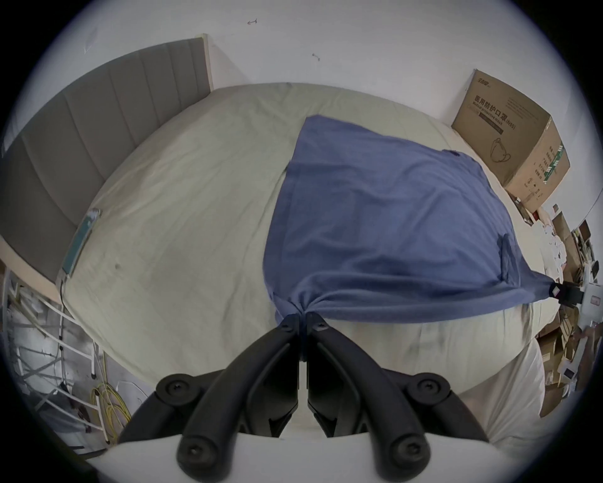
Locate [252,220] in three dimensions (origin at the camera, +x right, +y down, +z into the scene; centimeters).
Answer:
(-6.4, -2.8, 22.4)

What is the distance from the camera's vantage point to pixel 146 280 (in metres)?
0.171

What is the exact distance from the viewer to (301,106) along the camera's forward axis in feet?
1.518

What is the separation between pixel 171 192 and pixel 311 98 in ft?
1.910

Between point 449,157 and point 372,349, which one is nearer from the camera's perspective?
point 372,349

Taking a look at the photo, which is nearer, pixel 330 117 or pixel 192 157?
pixel 192 157

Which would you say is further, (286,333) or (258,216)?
(258,216)

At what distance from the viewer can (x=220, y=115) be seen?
1.382 feet

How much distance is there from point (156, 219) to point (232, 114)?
1.304 feet

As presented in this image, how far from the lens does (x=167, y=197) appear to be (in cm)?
24.3

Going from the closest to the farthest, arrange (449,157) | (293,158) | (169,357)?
1. (169,357)
2. (293,158)
3. (449,157)

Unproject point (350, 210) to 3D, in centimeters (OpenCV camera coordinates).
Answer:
(6.8, -4.4, 24.1)

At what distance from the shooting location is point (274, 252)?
0.202 meters

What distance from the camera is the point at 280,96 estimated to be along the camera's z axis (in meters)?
0.525

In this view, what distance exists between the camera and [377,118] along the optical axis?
0.468m

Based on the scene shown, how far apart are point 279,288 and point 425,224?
24.4cm

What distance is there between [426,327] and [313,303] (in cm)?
14.6

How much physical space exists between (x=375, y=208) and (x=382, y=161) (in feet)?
0.491

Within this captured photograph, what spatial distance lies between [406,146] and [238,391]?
544 millimetres

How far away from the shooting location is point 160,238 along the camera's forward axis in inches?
8.00

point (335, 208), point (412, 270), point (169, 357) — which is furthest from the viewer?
point (335, 208)

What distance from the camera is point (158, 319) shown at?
15.0 cm

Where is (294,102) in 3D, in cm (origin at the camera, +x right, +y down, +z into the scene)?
(-2.3, -47.0, 48.3)
